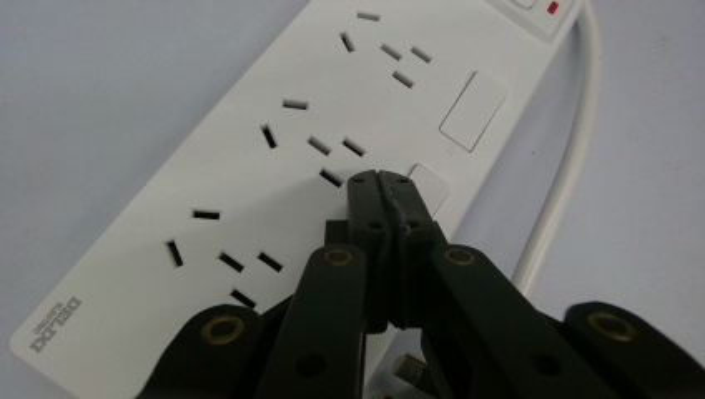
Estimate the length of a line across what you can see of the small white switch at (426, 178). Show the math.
Physical size: about 1.5 cm
Opposite edges: (418, 163), (441, 203)
Size in the image = sqrt((441 - 418)^2 + (203 - 163)^2) = 46 px
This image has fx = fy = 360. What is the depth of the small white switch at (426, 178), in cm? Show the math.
Depth = focal length * physical size / size in the image = 360 * 1.5 / 46 = 11.7 cm
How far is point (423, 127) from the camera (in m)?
0.122
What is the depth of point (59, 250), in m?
0.119
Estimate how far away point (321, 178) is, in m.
0.113
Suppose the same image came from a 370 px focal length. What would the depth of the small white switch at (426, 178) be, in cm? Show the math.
Depth = focal length * physical size / size in the image = 370 * 1.5 / 46 = 12.1 cm
